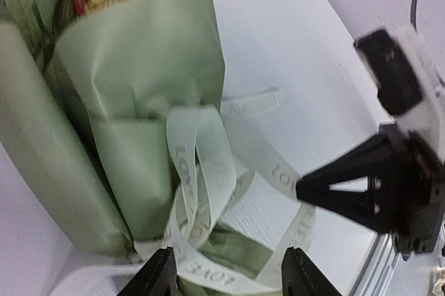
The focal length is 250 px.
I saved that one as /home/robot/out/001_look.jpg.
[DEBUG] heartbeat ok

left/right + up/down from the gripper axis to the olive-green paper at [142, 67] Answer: 54 mm to the left / 60 mm up.
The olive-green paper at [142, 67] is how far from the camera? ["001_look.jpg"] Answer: About 140 mm.
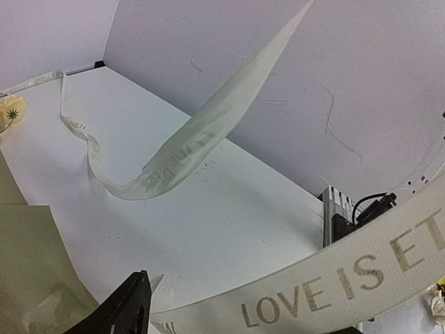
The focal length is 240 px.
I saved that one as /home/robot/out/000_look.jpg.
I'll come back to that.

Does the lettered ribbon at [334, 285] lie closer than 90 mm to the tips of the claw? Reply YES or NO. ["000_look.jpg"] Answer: YES.
